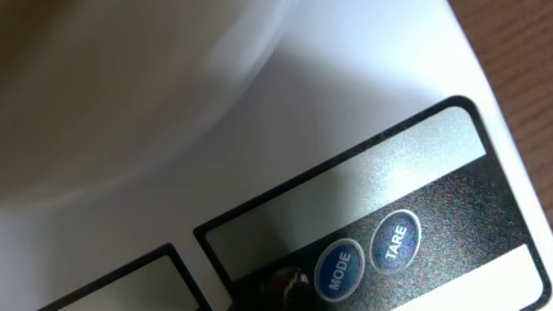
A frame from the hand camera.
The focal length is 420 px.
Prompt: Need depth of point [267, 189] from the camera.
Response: 9.1 cm

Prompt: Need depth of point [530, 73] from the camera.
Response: 11.1 cm

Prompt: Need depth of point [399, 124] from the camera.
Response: 9.1 cm

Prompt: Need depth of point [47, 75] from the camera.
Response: 9.3 cm

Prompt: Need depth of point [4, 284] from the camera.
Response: 9.2 cm

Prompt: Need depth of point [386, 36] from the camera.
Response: 9.0 cm

